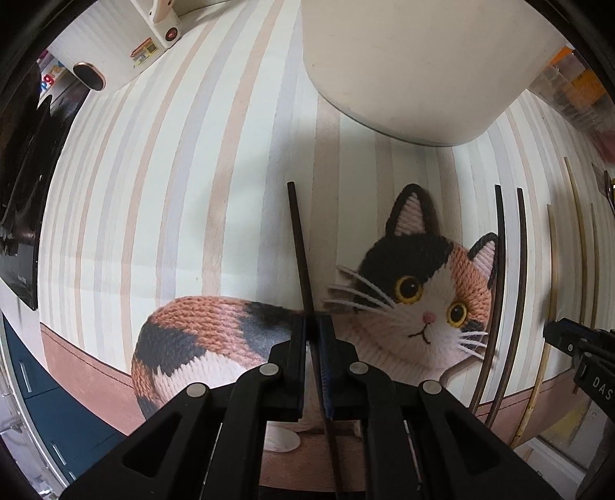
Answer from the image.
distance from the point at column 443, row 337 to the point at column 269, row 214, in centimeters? Approx. 12.5 cm
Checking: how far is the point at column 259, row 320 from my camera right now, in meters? Approx. 0.125 m
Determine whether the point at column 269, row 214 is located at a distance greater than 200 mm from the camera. No
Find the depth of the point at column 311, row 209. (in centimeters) Approx. 12.8 cm
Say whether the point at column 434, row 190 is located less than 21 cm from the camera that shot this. Yes
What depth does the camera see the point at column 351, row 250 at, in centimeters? Approx. 12.6 cm
